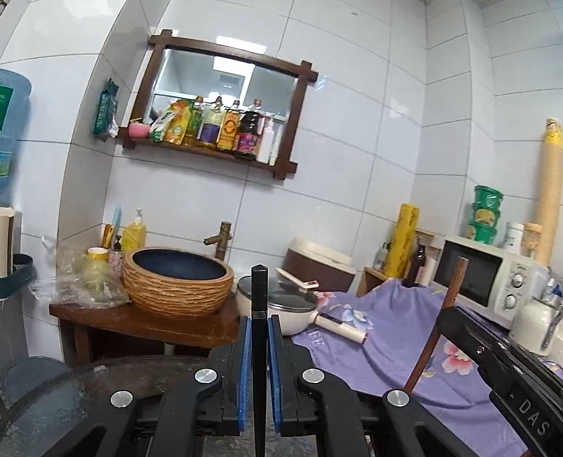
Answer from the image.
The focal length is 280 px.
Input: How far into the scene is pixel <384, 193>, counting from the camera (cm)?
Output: around 135.2 centimeters
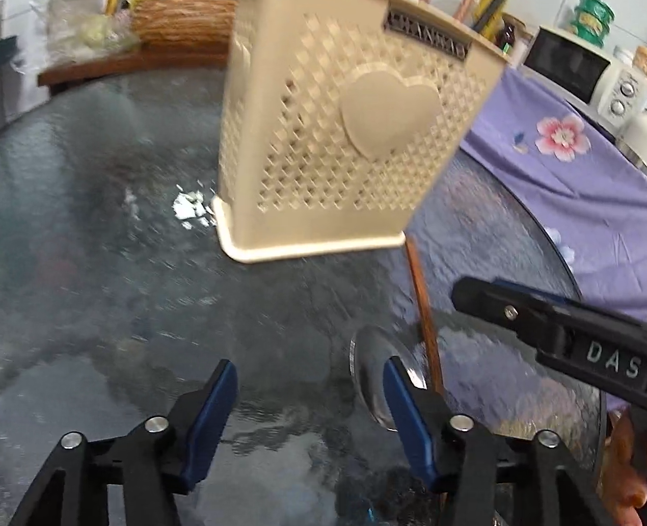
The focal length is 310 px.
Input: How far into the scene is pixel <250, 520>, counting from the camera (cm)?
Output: around 8.9 centimeters
